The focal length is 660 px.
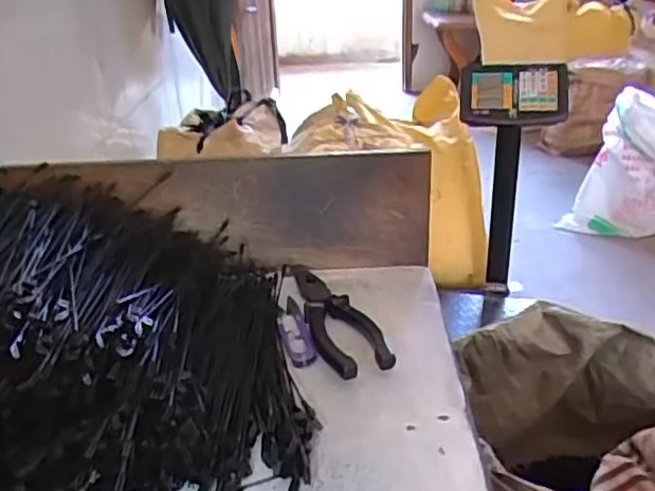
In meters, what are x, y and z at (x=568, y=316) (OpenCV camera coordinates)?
(0.289, 0.086, 0.797)

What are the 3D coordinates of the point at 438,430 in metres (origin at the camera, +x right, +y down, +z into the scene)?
(0.072, 0.120, 0.431)

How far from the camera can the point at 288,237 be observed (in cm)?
63.0

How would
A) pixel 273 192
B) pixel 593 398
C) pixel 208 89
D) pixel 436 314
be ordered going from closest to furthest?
pixel 436 314, pixel 273 192, pixel 593 398, pixel 208 89

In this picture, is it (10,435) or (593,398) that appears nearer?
(10,435)

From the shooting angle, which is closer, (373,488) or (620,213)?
(373,488)

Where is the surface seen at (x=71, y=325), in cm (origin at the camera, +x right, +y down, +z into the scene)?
(-16.3, 5.1, 42.2)

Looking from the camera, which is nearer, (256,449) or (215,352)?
(256,449)

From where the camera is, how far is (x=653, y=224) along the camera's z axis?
2394 millimetres

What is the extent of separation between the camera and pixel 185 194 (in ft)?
2.00

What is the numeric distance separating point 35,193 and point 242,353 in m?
0.27

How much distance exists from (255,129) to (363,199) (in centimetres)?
110.4

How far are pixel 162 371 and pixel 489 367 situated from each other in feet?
1.70

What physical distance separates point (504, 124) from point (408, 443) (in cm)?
134.7

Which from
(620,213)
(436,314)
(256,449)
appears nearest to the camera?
(256,449)

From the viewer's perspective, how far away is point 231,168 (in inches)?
23.71

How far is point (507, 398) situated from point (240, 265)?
1.402ft

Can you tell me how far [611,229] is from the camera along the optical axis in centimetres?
238.2

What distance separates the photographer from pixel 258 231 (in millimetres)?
626

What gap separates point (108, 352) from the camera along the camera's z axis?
1.358ft

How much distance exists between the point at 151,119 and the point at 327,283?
1785 millimetres

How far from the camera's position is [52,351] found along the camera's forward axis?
39.9 cm

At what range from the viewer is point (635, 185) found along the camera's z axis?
2366 millimetres
